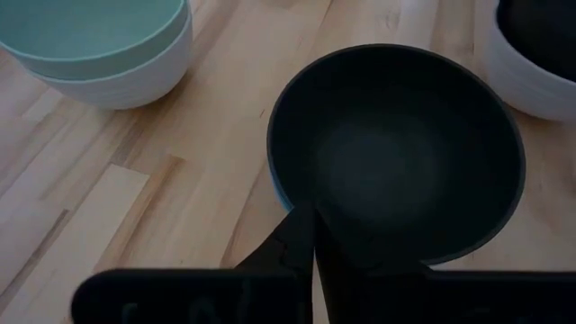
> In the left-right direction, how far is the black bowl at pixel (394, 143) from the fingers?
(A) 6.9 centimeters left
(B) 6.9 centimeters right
(B) 6.9 centimeters right
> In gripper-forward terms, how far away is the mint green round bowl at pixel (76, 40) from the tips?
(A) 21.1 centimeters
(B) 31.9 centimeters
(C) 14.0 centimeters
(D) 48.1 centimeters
(A) 21.1 centimeters
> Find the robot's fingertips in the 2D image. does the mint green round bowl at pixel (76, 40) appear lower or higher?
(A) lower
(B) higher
(B) higher
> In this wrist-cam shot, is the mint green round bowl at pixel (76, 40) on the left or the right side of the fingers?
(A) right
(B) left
(B) left
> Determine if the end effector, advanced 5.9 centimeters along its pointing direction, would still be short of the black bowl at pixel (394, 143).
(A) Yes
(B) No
(A) Yes
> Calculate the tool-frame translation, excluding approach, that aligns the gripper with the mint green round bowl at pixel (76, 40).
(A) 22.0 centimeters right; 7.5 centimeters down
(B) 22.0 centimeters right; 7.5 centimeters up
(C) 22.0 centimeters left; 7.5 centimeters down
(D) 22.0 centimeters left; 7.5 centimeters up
(D) 22.0 centimeters left; 7.5 centimeters up
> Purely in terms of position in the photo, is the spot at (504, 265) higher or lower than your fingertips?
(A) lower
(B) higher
(A) lower
